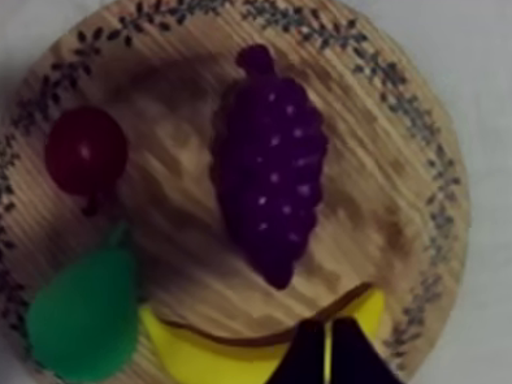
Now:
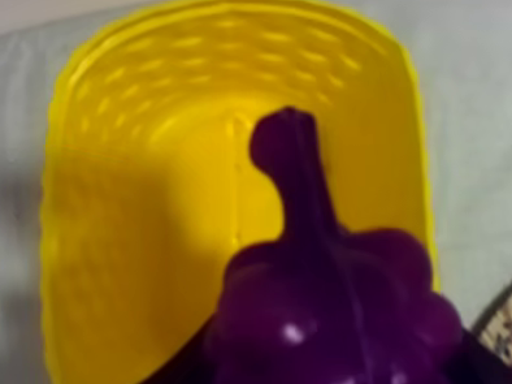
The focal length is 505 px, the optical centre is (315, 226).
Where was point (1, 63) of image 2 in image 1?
out of view
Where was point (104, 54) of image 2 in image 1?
out of view
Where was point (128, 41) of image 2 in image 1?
out of view
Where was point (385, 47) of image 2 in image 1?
out of view
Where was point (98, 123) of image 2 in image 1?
out of view
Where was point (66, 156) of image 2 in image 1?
out of view
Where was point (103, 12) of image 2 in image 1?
out of view
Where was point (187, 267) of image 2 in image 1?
out of view
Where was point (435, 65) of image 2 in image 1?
out of view
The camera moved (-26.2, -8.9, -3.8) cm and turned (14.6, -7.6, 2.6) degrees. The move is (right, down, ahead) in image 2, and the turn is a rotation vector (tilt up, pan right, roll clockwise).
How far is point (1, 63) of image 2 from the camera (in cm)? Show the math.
Match in image 1: out of view, so can't triangulate
Depth ~ 33.9 cm
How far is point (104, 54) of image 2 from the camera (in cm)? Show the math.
Match in image 1: out of view, so can't triangulate
Depth ~ 24.6 cm
